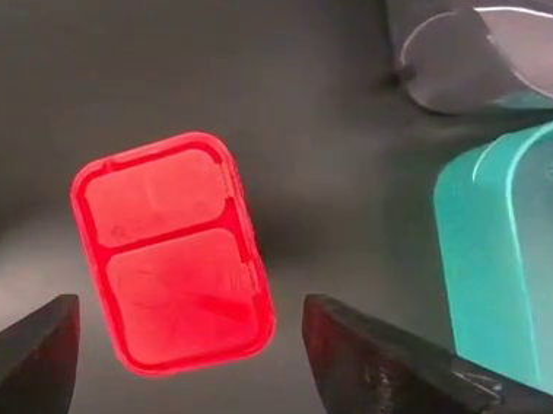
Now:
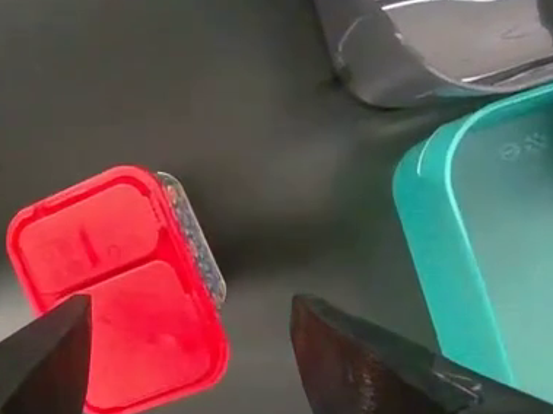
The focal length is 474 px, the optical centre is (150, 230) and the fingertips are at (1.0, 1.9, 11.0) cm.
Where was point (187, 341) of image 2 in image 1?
[237, 308]
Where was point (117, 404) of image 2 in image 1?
[158, 362]
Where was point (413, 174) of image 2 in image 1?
[466, 178]
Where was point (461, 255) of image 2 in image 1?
[509, 266]
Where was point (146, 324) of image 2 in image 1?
[198, 288]
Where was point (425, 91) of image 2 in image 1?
[499, 96]
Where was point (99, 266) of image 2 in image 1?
[162, 226]
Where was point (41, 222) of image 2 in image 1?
[109, 177]
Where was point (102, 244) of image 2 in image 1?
[168, 205]
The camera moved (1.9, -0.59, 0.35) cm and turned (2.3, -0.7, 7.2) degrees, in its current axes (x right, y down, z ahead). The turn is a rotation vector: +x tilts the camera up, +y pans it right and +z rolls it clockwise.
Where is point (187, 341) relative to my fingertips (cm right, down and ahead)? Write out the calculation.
In image 1: (237, 308)
Lens distortion: small
Corrected for the turn = (237, 308) rotated by (-2.3, 0.7, -7.2) degrees = (254, 316)
Disparity in x = 254 - 187 = 67 px
Pixels from centre = 254 - 150 = 104 px
Depth = (focal length * move right - pixels from centre * move ahead) / disparity = (474 * 1.9 - 104 * 0.35) / 67 = (900.6 - 36.4) / 67 = 864.2 / 67 = 12.9 cm
Right of the camera = (x - centre x) * depth / focal length = (187 - 150) * 12.9 / 474 = 1.0 cm
Down from the camera = (y - centre y) * depth / focal length = (341 - 230) * 12.9 / 474 = 3.0 cm
Offset = (right, down, depth) - fingertips = (1.0, 3.0, 12.9) - (1.0, 1.9, 11.0) = (0.0, 1.1, 1.9) cm
Between the fingers? maybe
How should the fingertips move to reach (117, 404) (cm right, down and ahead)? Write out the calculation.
In image 1: (158, 362)
Lens distortion: small
Corrected for the turn = (158, 362) rotated by (-2.3, 0.7, -7.2) degrees = (182, 380)
Disparity in x = 182 - 117 = 65 px
Pixels from centre = 182 - 150 = 32 px
Depth = (focal length * move right - pixels from centre * move ahead) / disparity = (474 * 1.9 - 32 * 0.35) / 65 = (900.6 - 11.2) / 65 = 889.4 / 65 = 13.7 cm
Right of the camera = (x - centre x) * depth / focal length = (117 - 150) * 13.7 / 474 = -1.0 cm
Down from the camera = (y - centre y) * depth / focal length = (404 - 230) * 13.7 / 474 = 5.0 cm
Offset = (right, down, depth) - fingertips = (-1.0, 5.0, 13.7) - (1.0, 1.9, 11.0) = (-2.0, 3.1, 2.7) cm
Between the fingers? no
